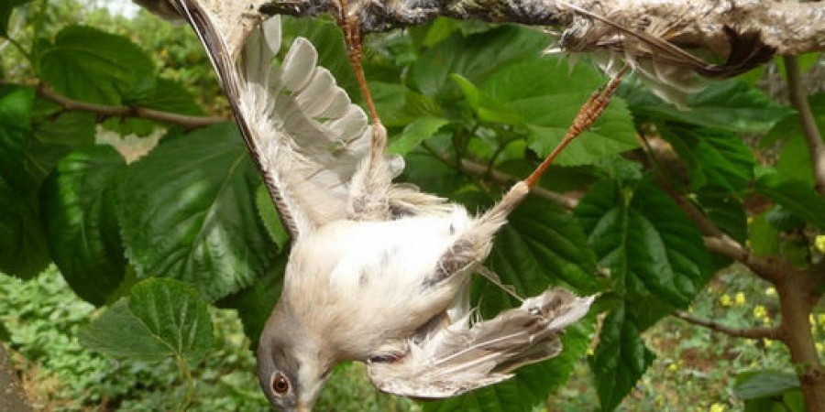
Answer this for the image: the green leaf near x=194, y=213 closer to the camera than the thin twig near x=730, y=330?
Answer: yes
I'd like the distance from the camera to the tree branch near x=126, y=110. Reply in plain English.
Answer: Roughly 532 millimetres from the viewpoint.
What distance is the surface at x=373, y=303 from the camera at? Reply in plain English.
Answer: Looks like 412 millimetres.
What's the camera depth reading for the surface at x=155, y=295? Reply in plain English.
Answer: Maybe 401 millimetres.
